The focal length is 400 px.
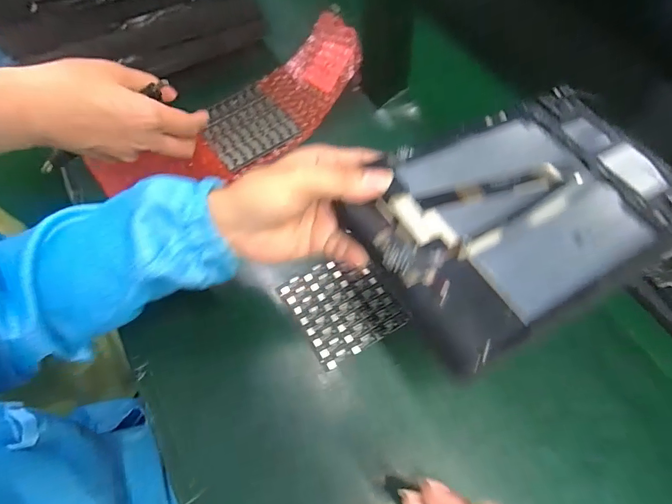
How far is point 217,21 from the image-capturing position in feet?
1.518

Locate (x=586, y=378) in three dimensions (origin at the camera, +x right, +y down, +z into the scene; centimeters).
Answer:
(20.8, 10.6, 31.5)

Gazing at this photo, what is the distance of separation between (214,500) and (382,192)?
25.7 cm

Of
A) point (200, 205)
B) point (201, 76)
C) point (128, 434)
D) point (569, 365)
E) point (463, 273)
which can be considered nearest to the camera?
point (463, 273)

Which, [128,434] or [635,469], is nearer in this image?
[635,469]

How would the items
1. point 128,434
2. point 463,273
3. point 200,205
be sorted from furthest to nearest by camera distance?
point 128,434 → point 200,205 → point 463,273

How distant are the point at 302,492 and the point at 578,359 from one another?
0.250 m

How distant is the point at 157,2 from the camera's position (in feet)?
1.402

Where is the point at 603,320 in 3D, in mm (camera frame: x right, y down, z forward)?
(231, 60, 330)

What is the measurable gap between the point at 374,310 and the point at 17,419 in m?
0.272

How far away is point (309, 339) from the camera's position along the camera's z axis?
35.1cm

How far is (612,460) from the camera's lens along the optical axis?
28.1 cm

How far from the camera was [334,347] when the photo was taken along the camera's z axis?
345 mm

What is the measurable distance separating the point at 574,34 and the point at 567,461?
0.808 meters

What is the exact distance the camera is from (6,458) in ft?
0.832

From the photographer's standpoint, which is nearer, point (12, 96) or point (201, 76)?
point (12, 96)

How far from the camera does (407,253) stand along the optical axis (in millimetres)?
233

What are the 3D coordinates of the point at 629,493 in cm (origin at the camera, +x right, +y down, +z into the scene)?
(21.2, 17.4, 26.5)

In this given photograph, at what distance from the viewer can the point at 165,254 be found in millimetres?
263

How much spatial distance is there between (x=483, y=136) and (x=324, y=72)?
0.817 ft

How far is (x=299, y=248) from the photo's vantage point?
11.59 inches

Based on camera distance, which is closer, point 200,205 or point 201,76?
point 200,205

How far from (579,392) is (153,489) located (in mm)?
404
